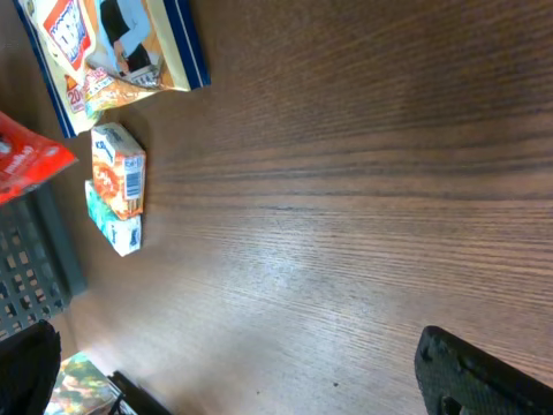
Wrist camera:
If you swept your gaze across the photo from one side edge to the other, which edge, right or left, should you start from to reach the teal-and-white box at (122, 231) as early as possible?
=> left
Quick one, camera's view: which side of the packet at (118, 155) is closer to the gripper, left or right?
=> right
